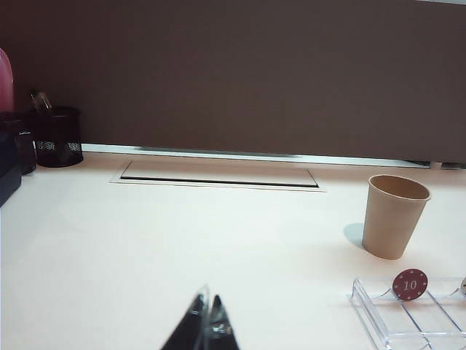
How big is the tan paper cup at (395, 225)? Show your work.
Actual size ≈ 11.0 cm
Edges: (392, 258), (400, 176)
Size in pixels = √((400 - 392)² + (258 - 176)²) = 82 px
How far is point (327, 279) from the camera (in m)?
0.39
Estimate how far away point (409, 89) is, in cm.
68.1
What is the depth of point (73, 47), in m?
0.62
